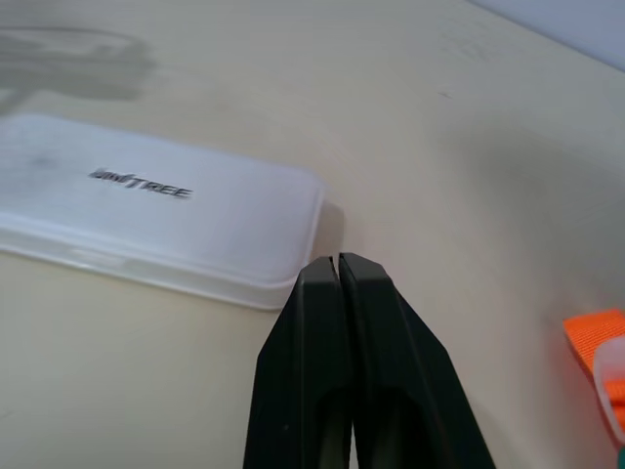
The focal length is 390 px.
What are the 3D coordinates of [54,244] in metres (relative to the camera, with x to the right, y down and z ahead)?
(-0.108, 0.004, 0.163)

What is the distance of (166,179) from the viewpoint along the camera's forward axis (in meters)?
0.179

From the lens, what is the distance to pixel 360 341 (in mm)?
64

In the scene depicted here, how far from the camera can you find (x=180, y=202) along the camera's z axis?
6.75 inches

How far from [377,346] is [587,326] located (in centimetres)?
17.2

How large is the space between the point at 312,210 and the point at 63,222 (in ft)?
0.352

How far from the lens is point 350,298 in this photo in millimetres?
73

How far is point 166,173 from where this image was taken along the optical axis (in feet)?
0.593

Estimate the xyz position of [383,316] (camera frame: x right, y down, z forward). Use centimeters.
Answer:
(1.3, 1.4, 6.7)

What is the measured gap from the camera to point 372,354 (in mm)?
62

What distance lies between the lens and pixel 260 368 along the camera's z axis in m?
0.064

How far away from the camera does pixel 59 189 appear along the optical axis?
16.9 centimetres

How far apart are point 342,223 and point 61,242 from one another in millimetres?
136

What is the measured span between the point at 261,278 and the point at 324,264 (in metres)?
0.073

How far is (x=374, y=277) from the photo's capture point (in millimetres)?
77

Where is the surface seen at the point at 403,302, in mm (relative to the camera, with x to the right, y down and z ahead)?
(18, 13, 73)
